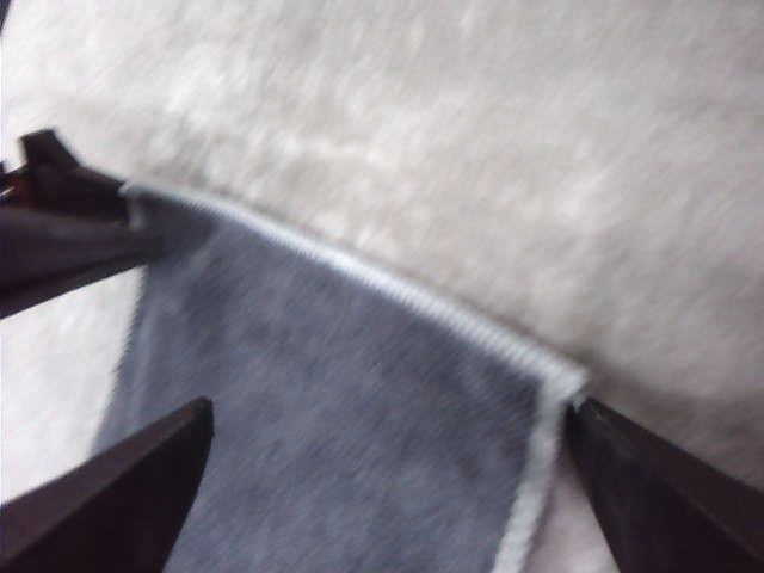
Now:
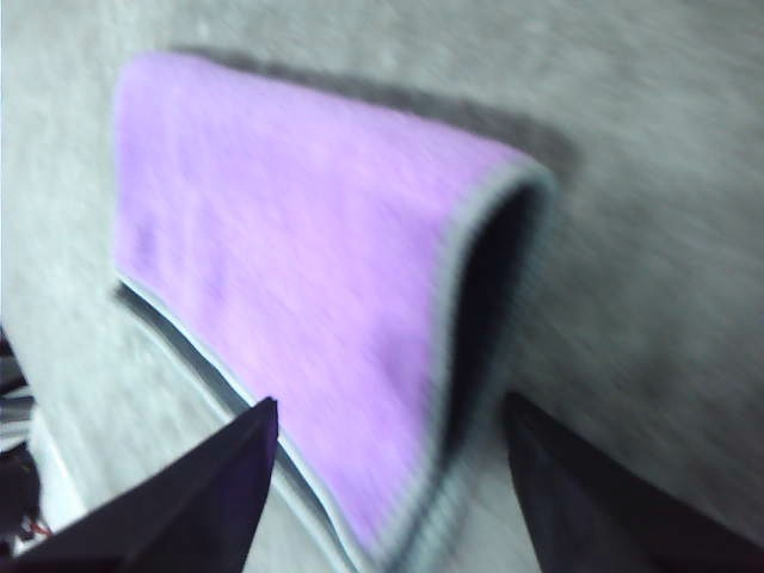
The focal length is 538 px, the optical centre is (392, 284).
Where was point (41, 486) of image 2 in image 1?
out of view
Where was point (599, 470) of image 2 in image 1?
on the gripper
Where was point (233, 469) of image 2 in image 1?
on the gripper
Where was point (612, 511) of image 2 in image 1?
on the gripper
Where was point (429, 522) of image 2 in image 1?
out of view
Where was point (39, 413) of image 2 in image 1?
out of view
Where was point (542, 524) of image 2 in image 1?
on the gripper
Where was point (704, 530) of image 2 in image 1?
on the gripper
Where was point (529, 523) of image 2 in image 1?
on the gripper
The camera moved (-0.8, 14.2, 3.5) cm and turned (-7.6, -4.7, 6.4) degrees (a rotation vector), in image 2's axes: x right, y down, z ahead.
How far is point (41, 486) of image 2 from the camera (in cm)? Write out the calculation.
Match in image 1: out of view, so can't triangulate
Depth by eye: about 43.8 cm
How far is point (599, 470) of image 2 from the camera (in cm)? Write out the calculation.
Match in image 1: it moves with the camera, so can't triangulate
Depth by eye: about 8.9 cm
